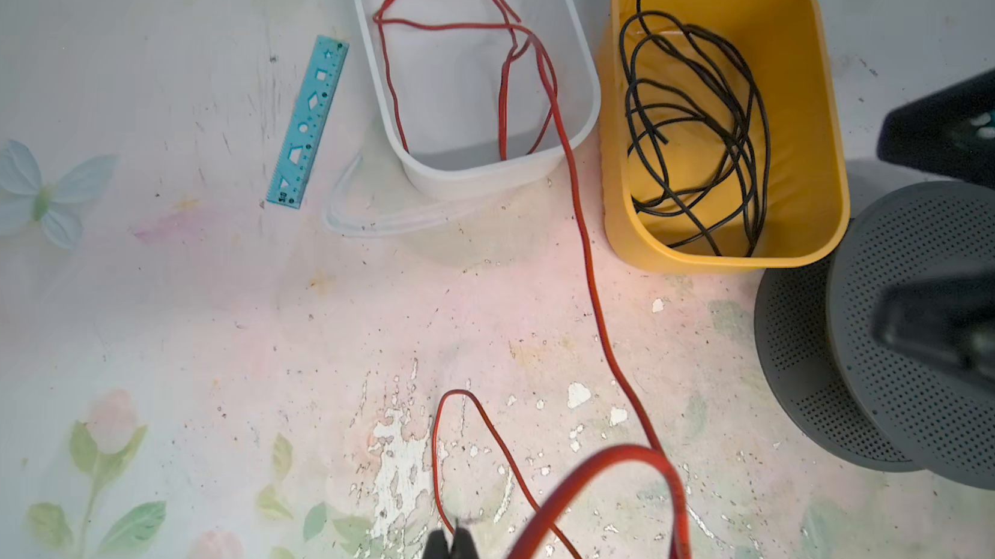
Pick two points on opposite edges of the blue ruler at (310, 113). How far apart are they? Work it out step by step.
Physical size ≈ 15.9 cm
Endpoints: (282, 204), (334, 39)
Apparent size = √((334 - 282)² + (204 - 39)²) = 173 px
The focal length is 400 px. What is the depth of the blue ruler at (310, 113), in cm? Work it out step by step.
Depth = focal length · physical size / apparent size = 400 · 15.9 / 173 = 36.8 cm
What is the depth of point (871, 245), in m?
0.284
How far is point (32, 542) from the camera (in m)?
0.308
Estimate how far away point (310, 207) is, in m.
0.355
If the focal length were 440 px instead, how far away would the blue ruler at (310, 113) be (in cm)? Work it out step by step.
Depth = focal length · physical size / apparent size = 440 · 15.9 / 173 = 40.4 cm
